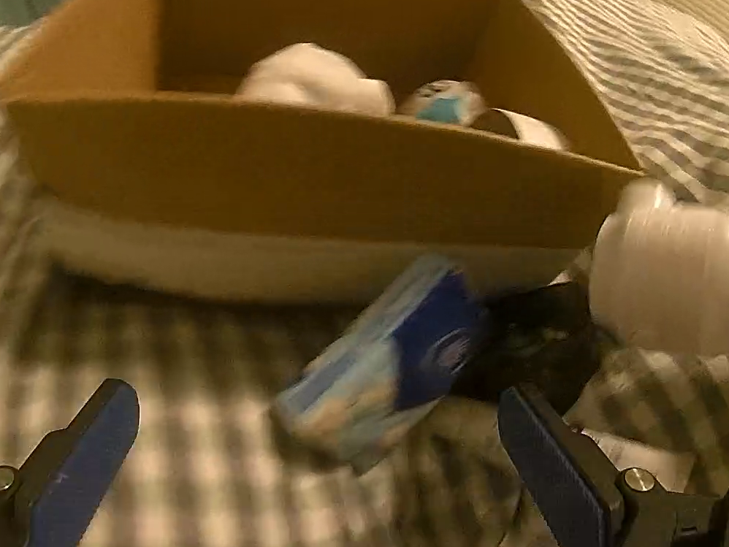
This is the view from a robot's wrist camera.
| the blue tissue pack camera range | 14 cm |
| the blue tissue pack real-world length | 7 cm |
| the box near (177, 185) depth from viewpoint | 12 cm |
